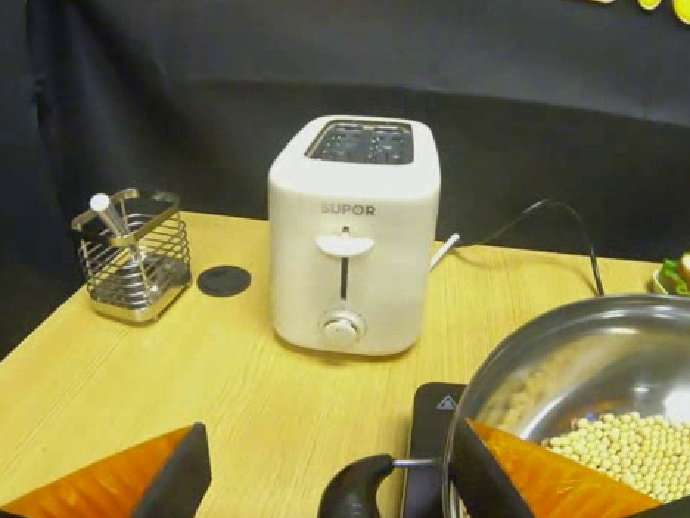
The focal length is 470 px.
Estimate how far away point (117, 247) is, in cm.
33.3
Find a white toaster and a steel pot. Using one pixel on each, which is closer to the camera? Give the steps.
White toaster: at (354, 180), depth ≈ 28.9 cm
Steel pot: at (656, 354), depth ≈ 23.9 cm
Comparison: 23.9 < 28.9
Closer: steel pot
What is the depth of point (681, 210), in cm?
54.7
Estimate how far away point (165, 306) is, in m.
0.388
